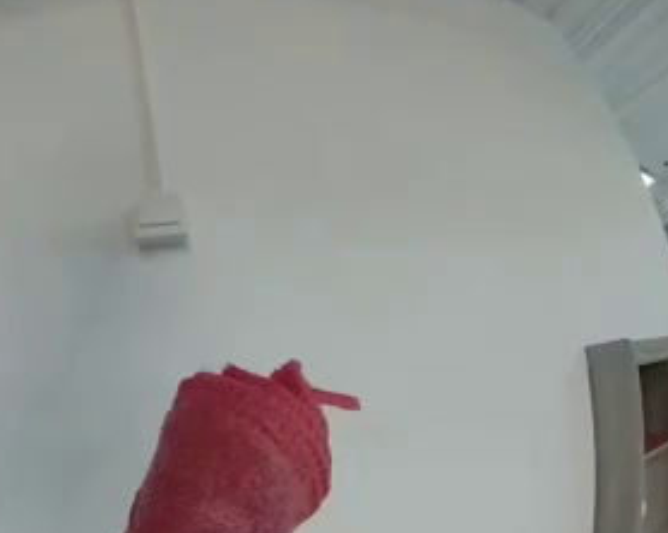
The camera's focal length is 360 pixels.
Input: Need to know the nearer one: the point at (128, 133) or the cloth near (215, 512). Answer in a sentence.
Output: It looks like the cloth near (215, 512) is nearer.
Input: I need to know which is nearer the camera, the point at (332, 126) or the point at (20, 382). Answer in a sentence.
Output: The point at (20, 382) is closest.
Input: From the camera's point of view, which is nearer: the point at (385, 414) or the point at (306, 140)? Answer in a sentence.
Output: The point at (385, 414) is in front.
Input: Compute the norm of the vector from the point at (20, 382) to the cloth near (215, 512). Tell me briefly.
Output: approx 545 millimetres
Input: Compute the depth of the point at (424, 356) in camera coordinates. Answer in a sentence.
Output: The point at (424, 356) sits about 683 millimetres away.
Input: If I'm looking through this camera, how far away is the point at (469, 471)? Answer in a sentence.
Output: Its depth is about 642 millimetres.
